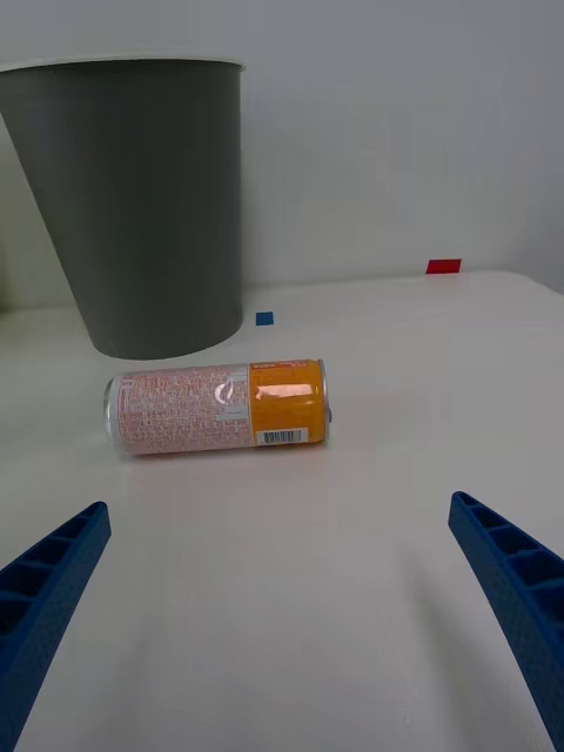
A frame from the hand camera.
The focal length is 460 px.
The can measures 5.3 cm across.
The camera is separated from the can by 27.0 cm.
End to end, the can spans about 13.1 cm.
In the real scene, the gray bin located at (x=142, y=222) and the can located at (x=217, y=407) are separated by 17.7 cm, point to point.
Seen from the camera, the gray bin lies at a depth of 35.7 cm.
